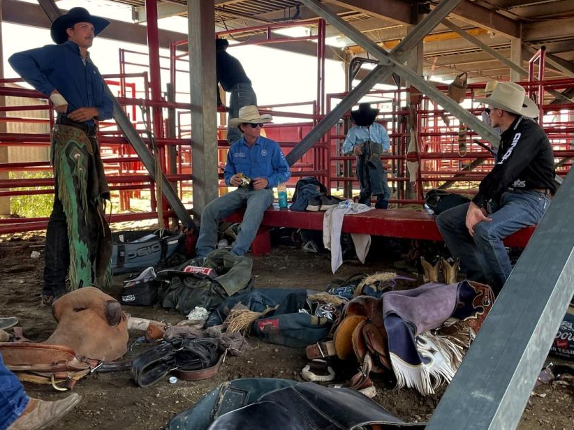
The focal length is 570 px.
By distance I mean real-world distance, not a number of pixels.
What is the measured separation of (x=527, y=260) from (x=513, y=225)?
3356 mm

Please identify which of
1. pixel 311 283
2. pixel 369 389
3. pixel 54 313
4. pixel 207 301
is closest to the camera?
pixel 369 389

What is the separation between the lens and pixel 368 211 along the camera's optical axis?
18.7 ft

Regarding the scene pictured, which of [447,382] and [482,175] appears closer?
[447,382]

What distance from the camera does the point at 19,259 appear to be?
20.0ft

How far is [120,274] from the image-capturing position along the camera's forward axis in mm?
5480

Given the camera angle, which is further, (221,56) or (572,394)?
(221,56)

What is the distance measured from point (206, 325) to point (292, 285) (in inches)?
51.1

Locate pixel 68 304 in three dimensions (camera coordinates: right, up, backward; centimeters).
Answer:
(-130, -53, -337)

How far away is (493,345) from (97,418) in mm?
2231

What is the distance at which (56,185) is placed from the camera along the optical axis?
429 cm

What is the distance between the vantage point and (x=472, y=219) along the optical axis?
414cm

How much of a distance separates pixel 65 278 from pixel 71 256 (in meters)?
0.31

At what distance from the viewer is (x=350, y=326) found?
3202 millimetres

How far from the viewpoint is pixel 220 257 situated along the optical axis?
486 centimetres

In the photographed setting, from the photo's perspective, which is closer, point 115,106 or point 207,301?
point 207,301

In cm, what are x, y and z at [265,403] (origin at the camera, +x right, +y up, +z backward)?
(-6, -51, -155)

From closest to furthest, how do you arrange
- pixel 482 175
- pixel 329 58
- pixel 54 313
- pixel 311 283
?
pixel 54 313 → pixel 311 283 → pixel 482 175 → pixel 329 58

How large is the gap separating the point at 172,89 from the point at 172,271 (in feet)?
14.5

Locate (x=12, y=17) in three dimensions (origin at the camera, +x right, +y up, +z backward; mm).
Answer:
(-4174, 3004, -8597)

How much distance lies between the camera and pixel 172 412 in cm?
268

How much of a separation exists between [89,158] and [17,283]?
61.3 inches

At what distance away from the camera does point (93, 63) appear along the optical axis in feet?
14.7
